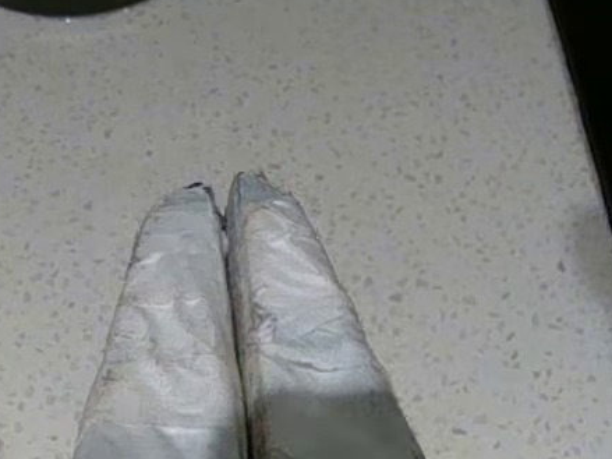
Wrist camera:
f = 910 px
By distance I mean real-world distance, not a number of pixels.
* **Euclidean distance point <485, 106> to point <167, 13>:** 15.2 cm
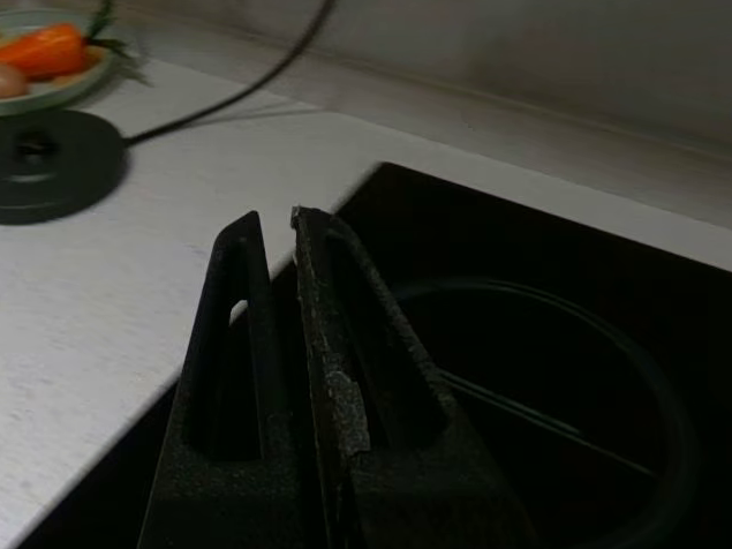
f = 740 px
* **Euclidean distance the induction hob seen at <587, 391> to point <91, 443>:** 27.1 cm
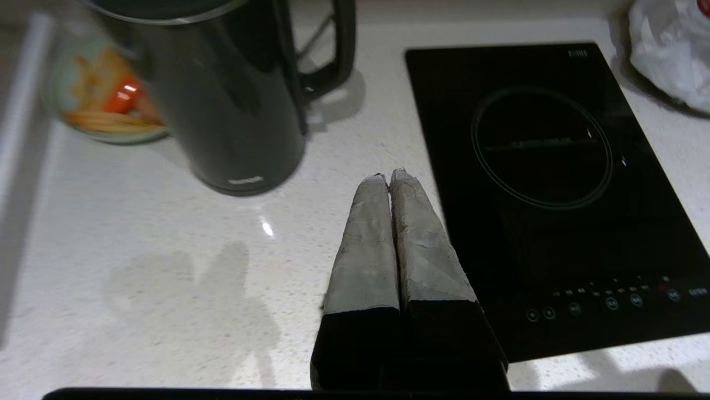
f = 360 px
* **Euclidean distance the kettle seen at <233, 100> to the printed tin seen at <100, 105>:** 26.8 cm
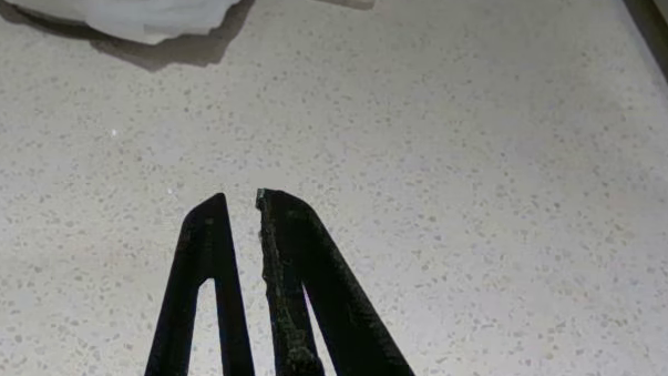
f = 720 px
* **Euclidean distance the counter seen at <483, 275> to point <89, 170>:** 21.3 cm
